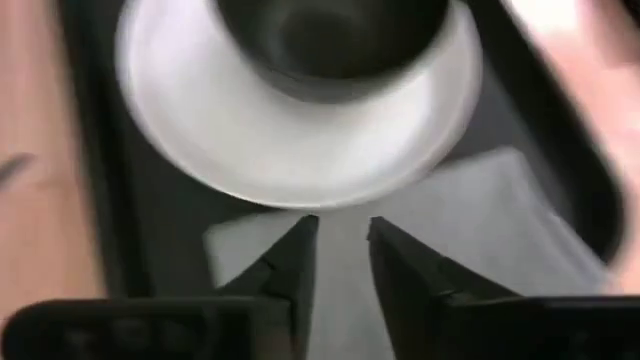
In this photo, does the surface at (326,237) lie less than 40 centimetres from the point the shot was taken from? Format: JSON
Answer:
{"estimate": true}
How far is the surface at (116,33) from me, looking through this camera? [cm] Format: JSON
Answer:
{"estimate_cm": 26.7}
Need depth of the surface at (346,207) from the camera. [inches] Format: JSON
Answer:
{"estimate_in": 8.7}
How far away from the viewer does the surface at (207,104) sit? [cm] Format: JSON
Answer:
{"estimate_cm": 25.0}
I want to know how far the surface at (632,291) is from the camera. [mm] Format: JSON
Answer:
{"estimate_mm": 232}
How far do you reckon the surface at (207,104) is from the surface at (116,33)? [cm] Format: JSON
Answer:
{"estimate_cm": 10.5}
